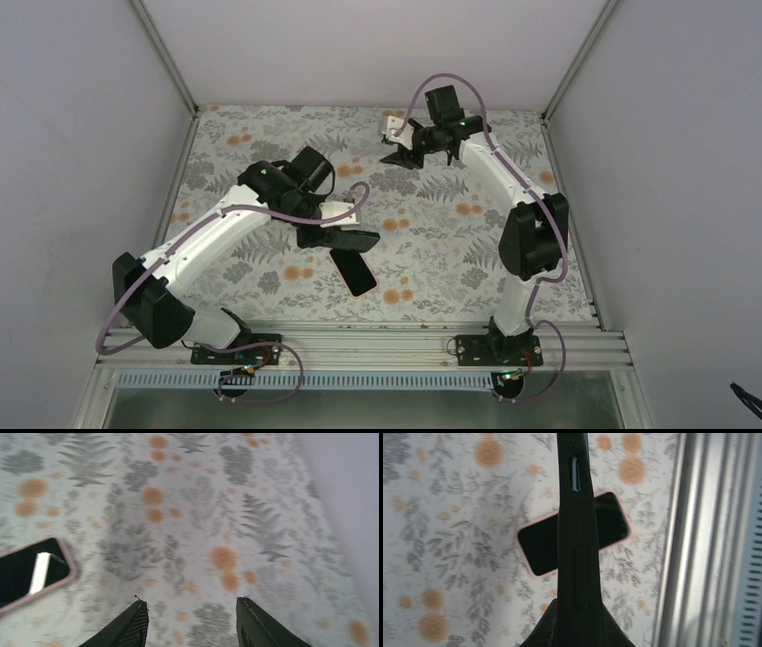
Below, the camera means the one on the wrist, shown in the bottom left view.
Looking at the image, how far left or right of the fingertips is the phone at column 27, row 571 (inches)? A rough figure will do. Close to 9 in to the left.
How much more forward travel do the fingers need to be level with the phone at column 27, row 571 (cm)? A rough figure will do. 14 cm forward.
